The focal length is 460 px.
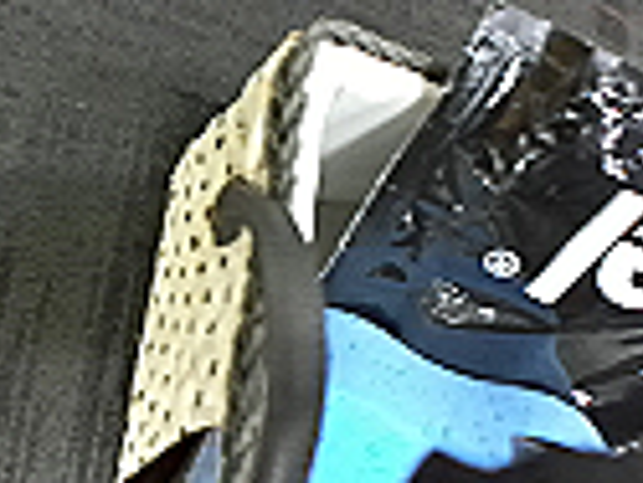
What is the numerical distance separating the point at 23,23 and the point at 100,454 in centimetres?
27.6

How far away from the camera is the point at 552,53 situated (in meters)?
0.20

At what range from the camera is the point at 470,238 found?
9.37 inches

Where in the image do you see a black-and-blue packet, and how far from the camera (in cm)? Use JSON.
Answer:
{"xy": [573, 259], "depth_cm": 23.6}

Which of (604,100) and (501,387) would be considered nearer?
(604,100)

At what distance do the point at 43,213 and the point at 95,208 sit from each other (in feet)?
0.10

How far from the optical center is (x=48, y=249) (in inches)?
10.53

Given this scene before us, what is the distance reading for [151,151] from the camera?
31.2cm

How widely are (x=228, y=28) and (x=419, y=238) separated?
23.8cm

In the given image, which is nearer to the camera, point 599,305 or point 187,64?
point 599,305

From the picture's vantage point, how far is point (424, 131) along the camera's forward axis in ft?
0.70

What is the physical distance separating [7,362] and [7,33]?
0.664ft

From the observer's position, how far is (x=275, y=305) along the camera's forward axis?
11.5 centimetres

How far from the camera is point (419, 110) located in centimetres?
21.4

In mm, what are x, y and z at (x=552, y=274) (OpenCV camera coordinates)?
(115, 17, 242)

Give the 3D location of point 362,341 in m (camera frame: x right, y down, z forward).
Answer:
(0.022, 0.054, 0.251)

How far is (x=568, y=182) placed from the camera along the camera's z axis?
0.22 metres
